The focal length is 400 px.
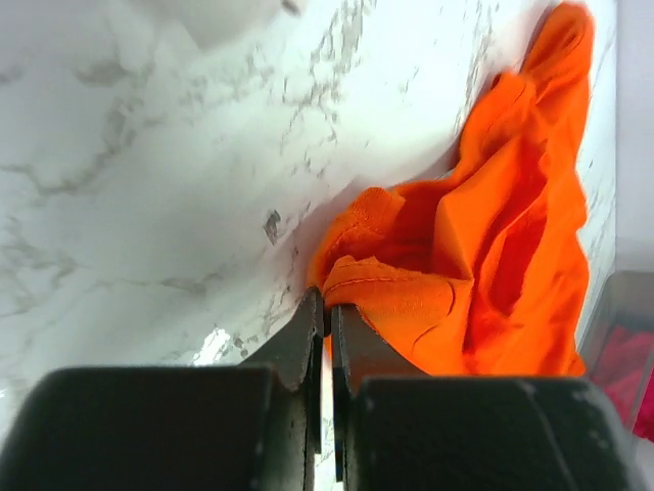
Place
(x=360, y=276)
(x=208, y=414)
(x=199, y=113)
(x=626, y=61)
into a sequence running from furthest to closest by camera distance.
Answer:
(x=626, y=61)
(x=360, y=276)
(x=199, y=113)
(x=208, y=414)

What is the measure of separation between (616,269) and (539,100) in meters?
0.585

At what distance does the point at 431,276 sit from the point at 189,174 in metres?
0.102

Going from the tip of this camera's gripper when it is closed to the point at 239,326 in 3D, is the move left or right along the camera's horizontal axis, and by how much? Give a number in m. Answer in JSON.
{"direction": "left", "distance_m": 0.034}

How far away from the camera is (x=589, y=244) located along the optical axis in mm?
523

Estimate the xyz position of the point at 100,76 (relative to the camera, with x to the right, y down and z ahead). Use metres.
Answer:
(-0.061, -0.045, 0.104)

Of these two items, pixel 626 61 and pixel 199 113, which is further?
pixel 626 61

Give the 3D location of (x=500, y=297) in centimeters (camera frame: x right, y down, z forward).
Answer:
(10.0, 3.0, 23.9)

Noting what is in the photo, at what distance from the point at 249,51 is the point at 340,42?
1.71 inches

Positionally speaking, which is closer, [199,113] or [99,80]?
[99,80]

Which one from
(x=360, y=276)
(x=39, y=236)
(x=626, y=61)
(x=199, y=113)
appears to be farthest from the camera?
(x=626, y=61)

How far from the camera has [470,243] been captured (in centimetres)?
21.3

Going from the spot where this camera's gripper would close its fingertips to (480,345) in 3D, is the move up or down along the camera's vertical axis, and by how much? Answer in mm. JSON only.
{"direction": "down", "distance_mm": 37}

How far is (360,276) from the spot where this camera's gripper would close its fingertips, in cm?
1.4

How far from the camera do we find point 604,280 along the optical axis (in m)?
0.651

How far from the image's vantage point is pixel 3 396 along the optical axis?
0.339 feet

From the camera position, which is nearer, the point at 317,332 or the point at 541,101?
the point at 317,332

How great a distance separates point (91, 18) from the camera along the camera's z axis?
0.100 metres

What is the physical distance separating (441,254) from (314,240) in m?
0.065

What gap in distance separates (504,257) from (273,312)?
0.515 ft

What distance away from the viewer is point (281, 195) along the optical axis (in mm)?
153

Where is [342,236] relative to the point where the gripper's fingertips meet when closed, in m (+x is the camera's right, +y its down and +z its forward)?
(0.006, -0.023, 0.020)

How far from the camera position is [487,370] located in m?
0.234

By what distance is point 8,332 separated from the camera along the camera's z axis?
0.101m

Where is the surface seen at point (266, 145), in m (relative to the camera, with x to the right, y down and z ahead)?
(-0.024, -0.036, 0.144)

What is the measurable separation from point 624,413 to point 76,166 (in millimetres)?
672

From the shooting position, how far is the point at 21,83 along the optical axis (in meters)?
0.093
